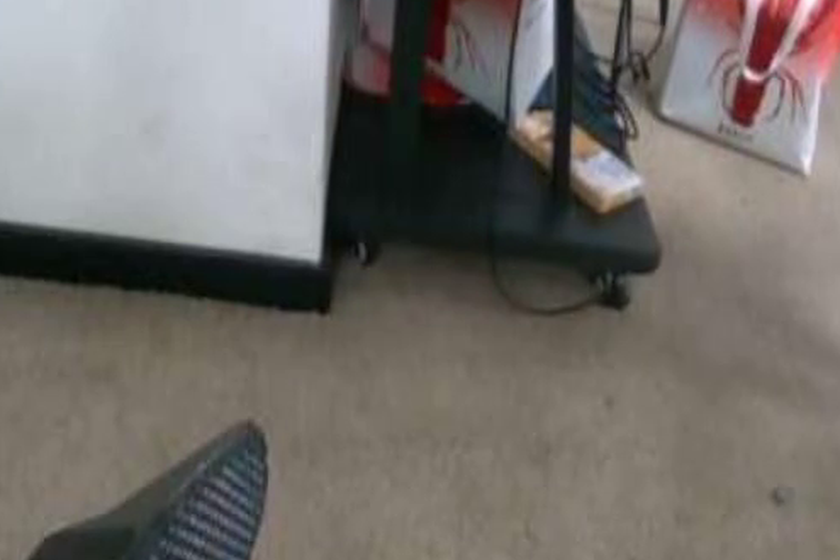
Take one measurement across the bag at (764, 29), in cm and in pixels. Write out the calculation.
Actual size ≈ 27.0 cm
Opposite edges: (685, 0), (837, 57)
Size in pixels = √((837 - 685)² + (57 - 0)²) = 162 px
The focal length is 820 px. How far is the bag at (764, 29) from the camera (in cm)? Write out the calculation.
Distance from the camera = focal length · actual size / size in pixels = 820 · 27.0 / 162 = 136.7 cm
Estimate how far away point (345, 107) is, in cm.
111.7
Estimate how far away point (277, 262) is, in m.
0.917
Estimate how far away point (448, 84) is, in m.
1.142
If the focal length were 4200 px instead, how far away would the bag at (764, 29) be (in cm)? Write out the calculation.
Distance from the camera = focal length · actual size / size in pixels = 4200 · 27.0 / 162 = 700.0 cm
